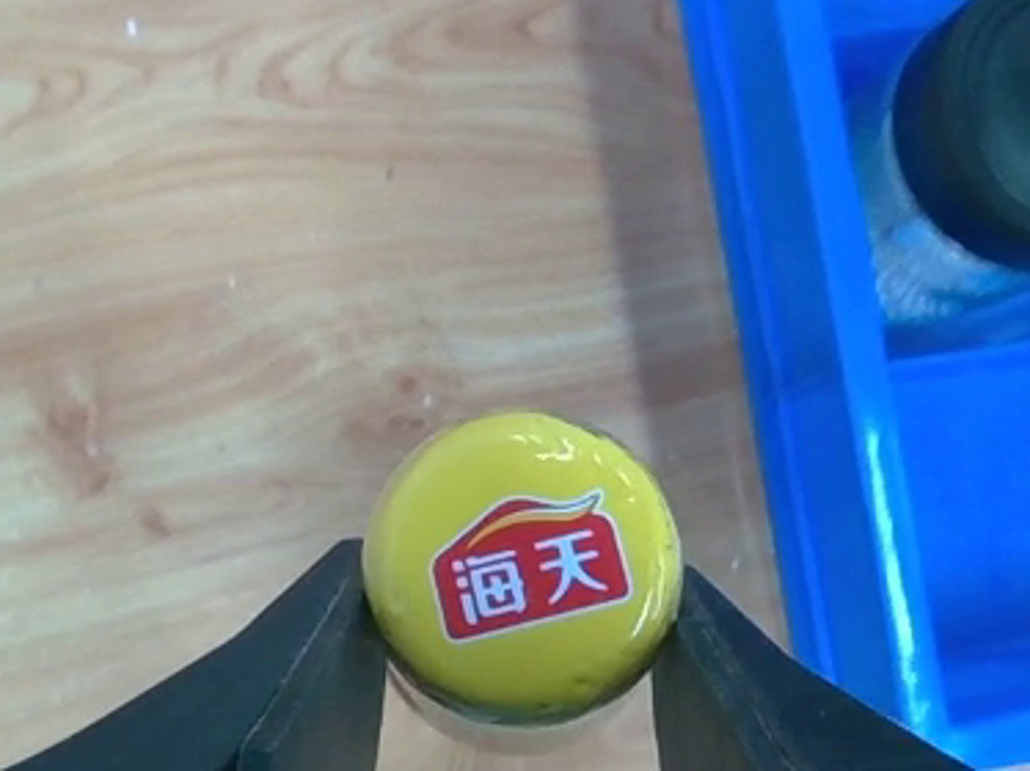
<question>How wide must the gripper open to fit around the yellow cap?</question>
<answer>The yellow cap has a width of 32 millimeters.</answer>
